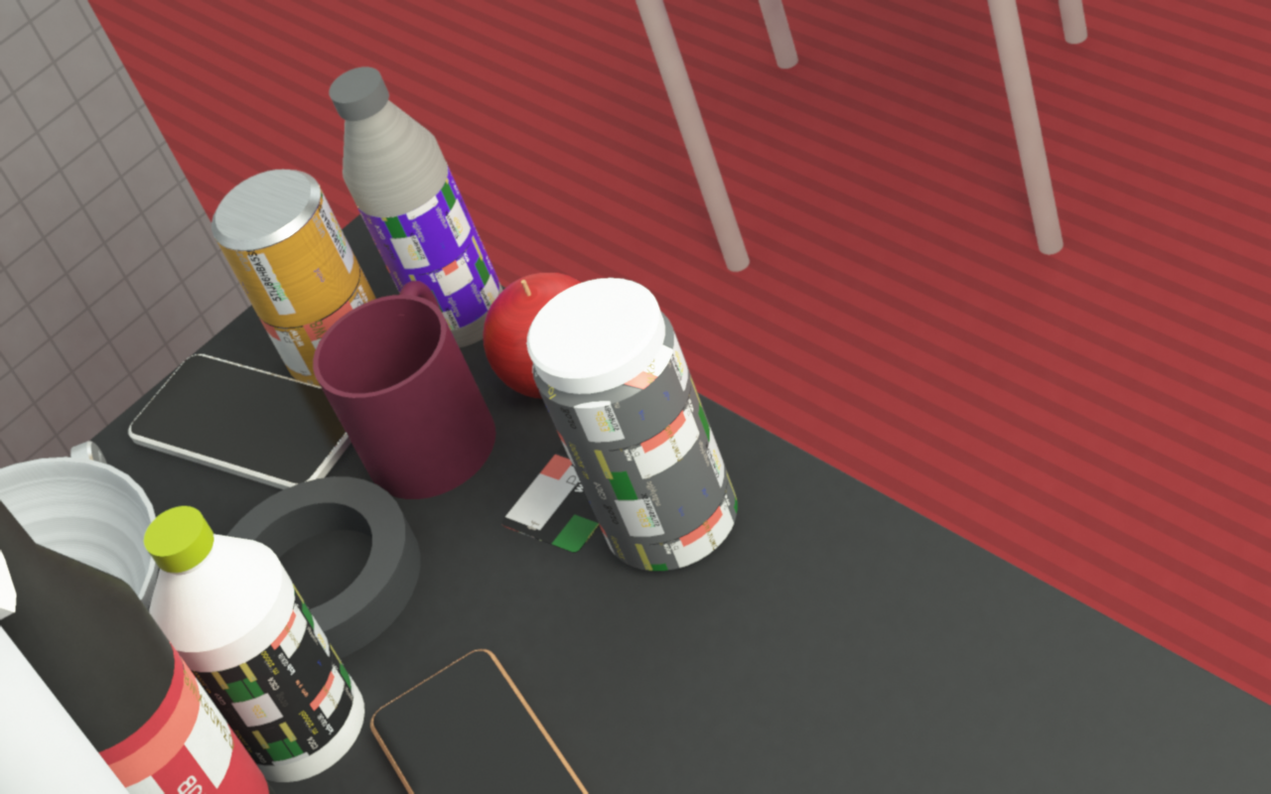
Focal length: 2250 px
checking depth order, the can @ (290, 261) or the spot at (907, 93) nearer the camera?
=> can @ (290, 261)
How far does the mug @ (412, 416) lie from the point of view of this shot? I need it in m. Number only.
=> 1.211
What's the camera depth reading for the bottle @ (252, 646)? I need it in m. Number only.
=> 1.073
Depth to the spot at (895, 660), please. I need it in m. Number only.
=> 1.091
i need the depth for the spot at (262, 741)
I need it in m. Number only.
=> 1.119
